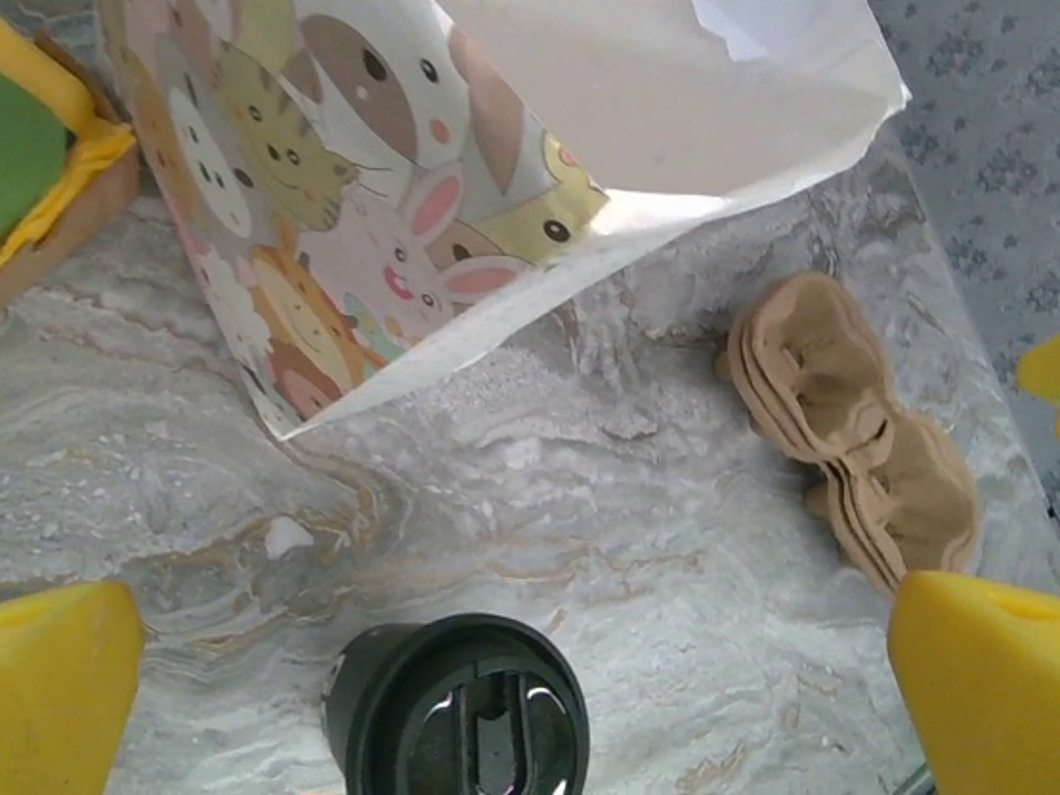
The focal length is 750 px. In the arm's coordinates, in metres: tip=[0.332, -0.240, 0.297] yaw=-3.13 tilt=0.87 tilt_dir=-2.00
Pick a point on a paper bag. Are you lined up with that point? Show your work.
Paper bag: at (369, 73)
Going straight down, the gripper lands at: (229, 590)
Error right in the image ≈ -0.014 m (measured parallel to the ground, though from here the point appears right of the landing spot)
Error up in the image ≈ 0.099 m
Image right, in the arm's axes = (cos(yaw), sin(yaw)) = (cos(-3.13), sin(-3.13)) = (-1.000, -0.012)
Image up, in the arm's axes = (-sin(yaw), cos(yaw)) = (0.012, -1.000)
Move = error right × image right + error up × image up = -0.014 × (-1.000, -0.012) + 0.099 × (0.012, -1.000) = (0.015, -0.099) m
New position = tip + move = (0.332, -0.240) + (0.015, -0.099) = (0.347, -0.339) m
Length of the move = √(0.015² + (-0.099)²) = 0.100 m
Lined up (within 0.02 m)? 0.100 ≥ 0.02, so no
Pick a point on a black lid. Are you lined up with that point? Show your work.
Black lid: at (476, 713)
Going straight down, the gripper lands at: (229, 590)
Error right in the image ≈ 0.068 m
Error up in the image ≈ -0.038 m
Image right, in the arm's axes = (cos(yaw), sin(yaw)) = (cos(-3.13), sin(-3.13)) = (-1.000, -0.012)
Image up, in the arm's axes = (-sin(yaw), cos(yaw)) = (0.012, -1.000)
Move = error right × image right + error up × image up = 0.068 × (-1.000, -0.012) + (-0.038) × (0.012, -1.000) = (-0.068, 0.037) m
New position = tip + move = (0.332, -0.240) + (-0.068, 0.037) = (0.264, -0.203) m
Length of the move = √((-0.068)² + 0.037²) = 0.077 m
Lined up (within 0.02 m)? 0.077 ≥ 0.02, so no
